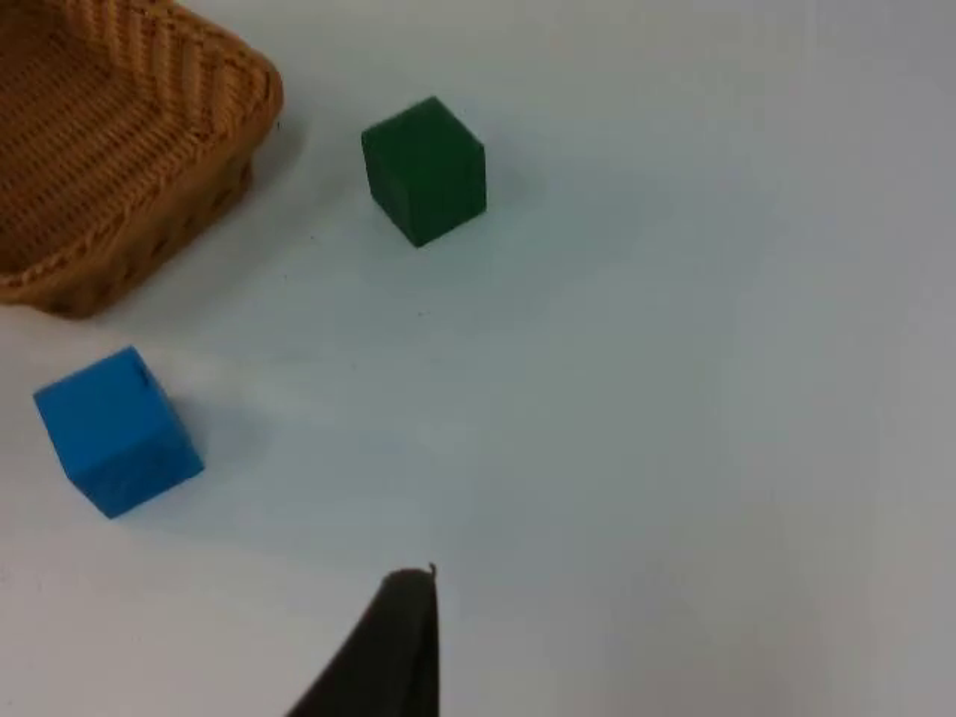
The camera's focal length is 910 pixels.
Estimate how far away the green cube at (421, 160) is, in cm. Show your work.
Physical span ≈ 6.8 cm
Edges: (398, 114), (456, 227)
Apparent span = √((456 − 398)² + (227 − 114)²) = 127 px
Depth = focal length × physical span ÷ apparent span = 910 × 6.8 ÷ 127 = 48.7 cm
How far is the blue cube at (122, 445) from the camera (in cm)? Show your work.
Physical span ≈ 6.6 cm
Edges: (85, 370), (149, 498)
Apparent span = √((149 − 85)² + (498 − 370)²) = 143 px
Depth = focal length × physical span ÷ apparent span = 910 × 6.6 ÷ 143 = 42.0 cm
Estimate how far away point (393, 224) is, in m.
0.52
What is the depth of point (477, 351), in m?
0.47
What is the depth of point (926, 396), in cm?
45.0
